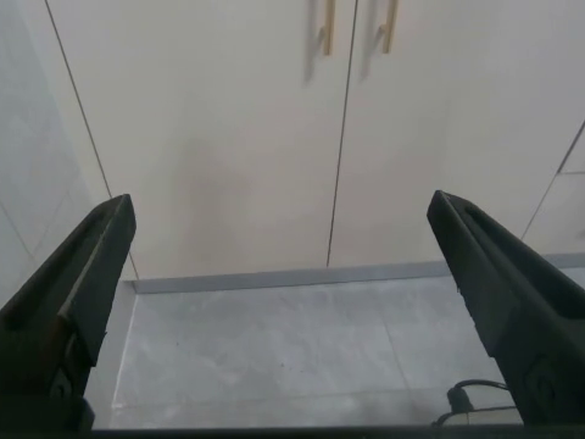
Query: i need the depth for pixel 547,101
(Unit: mm)
Result: 679
Query: How far is pixel 296,209 located from the grey floor at pixel 280,354 (mm)?
Result: 314
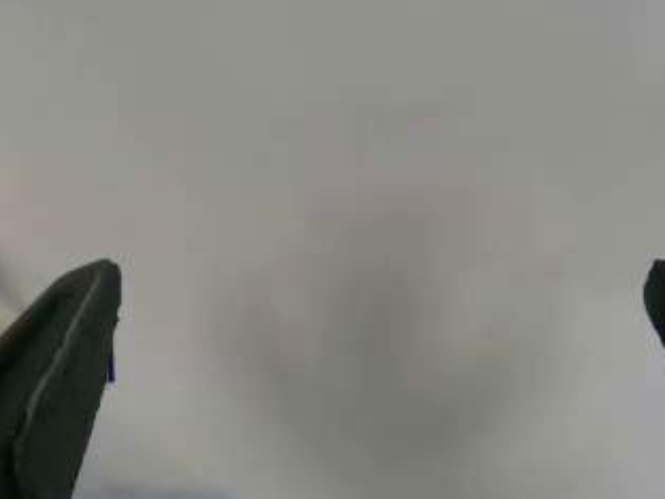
Query: i need the depth for pixel 173,54
(Unit: mm)
Result: 221
Query: How far is pixel 333,342 located from the door at pixel 467,167 (mm)?
Result: 155
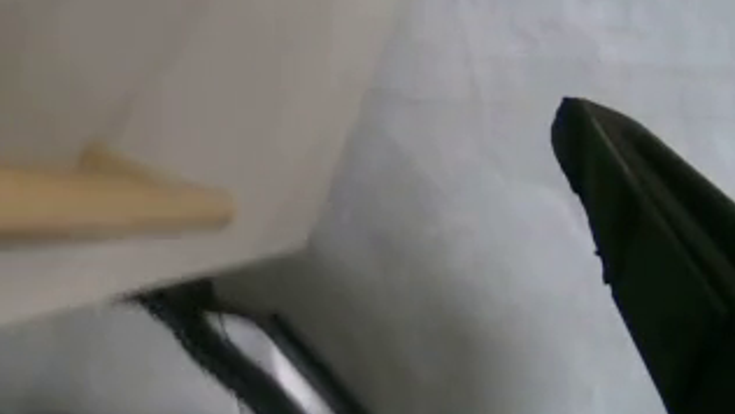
Query: i need the depth for pixel 457,401
(Unit: mm)
Result: 771
Query: How far is pixel 540,270 located from pixel 443,12 (mm)?
Result: 266
